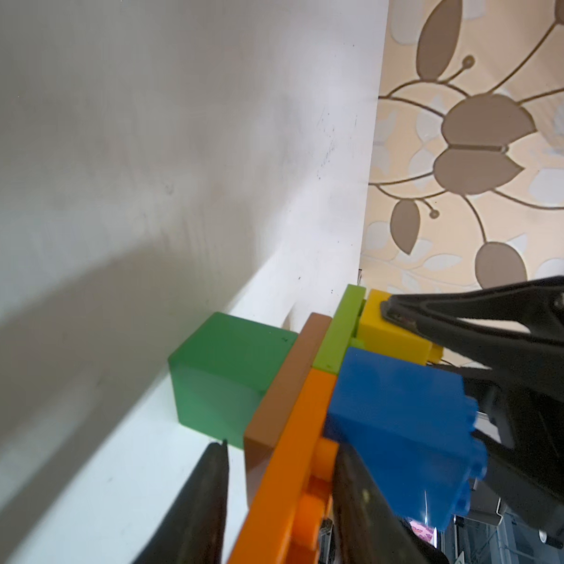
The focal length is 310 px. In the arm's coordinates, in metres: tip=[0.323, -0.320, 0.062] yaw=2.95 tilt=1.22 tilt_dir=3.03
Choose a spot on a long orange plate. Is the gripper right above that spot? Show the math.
Long orange plate: pixel (290, 468)
Going straight down, the gripper lands at: (156, 416)
Error right in the picture: about -0.013 m (measured in the arm's xy plane; from this camera angle, the point appears right of the landing spot)
Error up in the picture: about 0.014 m (measured in the arm's xy plane; from this camera angle, the point appears below the landing spot)
Picture right, in the arm's axes = (cos(yaw), sin(yaw)) = (cos(2.95), sin(2.95)) = (-0.982, 0.190)
Picture up, in the arm's axes = (-sin(yaw), cos(yaw)) = (-0.190, -0.982)
Move = error right * picture right + error up * picture up = -0.013 * (-0.982, 0.190) + 0.014 * (-0.190, -0.982) = (0.010, -0.016) m
Target = tip + move = (0.323, -0.320) + (0.010, -0.016) = (0.333, -0.336) m
Length of the move = sqrt(0.010^2 + (-0.016)^2) = 0.019 m
Lined up (within 0.02 m)? 0.019 < 0.02, so yes
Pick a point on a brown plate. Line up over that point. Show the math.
Brown plate: pixel (286, 390)
Going straight down, the gripper lands at: (156, 416)
Error right in the picture: about 0.011 m
Error up in the picture: about 0.014 m
Picture right, in the arm's axes = (cos(yaw), sin(yaw)) = (cos(2.95), sin(2.95)) = (-0.982, 0.190)
Picture up, in the arm's axes = (-sin(yaw), cos(yaw)) = (-0.190, -0.982)
Move = error right * picture right + error up * picture up = 0.011 * (-0.982, 0.190) + 0.014 * (-0.190, -0.982) = (-0.013, -0.012) m
Target = tip + move = (0.323, -0.320) + (-0.013, -0.012) = (0.310, -0.332) m
Length of the move = sqrt((-0.013)^2 + (-0.012)^2) = 0.018 m
Lined up to begin with (within 0.02 m)? 0.018 < 0.02, so yes
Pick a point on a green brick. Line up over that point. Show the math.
Green brick: pixel (226, 371)
Going straight down, the gripper lands at: (156, 416)
Error right in the picture: about 0.012 m
Error up in the picture: about 0.015 m
Picture right, in the arm's axes = (cos(yaw), sin(yaw)) = (cos(2.95), sin(2.95)) = (-0.982, 0.190)
Picture up, in the arm's axes = (-sin(yaw), cos(yaw)) = (-0.190, -0.982)
Move = error right * picture right + error up * picture up = 0.012 * (-0.982, 0.190) + 0.015 * (-0.190, -0.982) = (-0.015, -0.012) m
Target = tip + move = (0.323, -0.320) + (-0.015, -0.012) = (0.308, -0.332) m
Length of the move = sqrt((-0.015)^2 + (-0.012)^2) = 0.019 m
Lined up to begin with (within 0.02 m)? 0.019 < 0.02, so yes
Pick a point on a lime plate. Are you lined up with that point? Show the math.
Lime plate: pixel (343, 326)
Going straight down, the gripper lands at: (156, 416)
Error right in the picture: about 0.050 m
Error up in the picture: about 0.017 m
Picture right, in the arm's axes = (cos(yaw), sin(yaw)) = (cos(2.95), sin(2.95)) = (-0.982, 0.190)
Picture up, in the arm's axes = (-sin(yaw), cos(yaw)) = (-0.190, -0.982)
Move = error right * picture right + error up * picture up = 0.050 * (-0.982, 0.190) + 0.017 * (-0.190, -0.982) = (-0.052, -0.007) m
Target = tip + move = (0.323, -0.320) + (-0.052, -0.007) = (0.271, -0.327) m
Length of the move = sqrt((-0.052)^2 + (-0.007)^2) = 0.052 m
Lined up (within 0.02 m)? 0.052 >= 0.02, so no
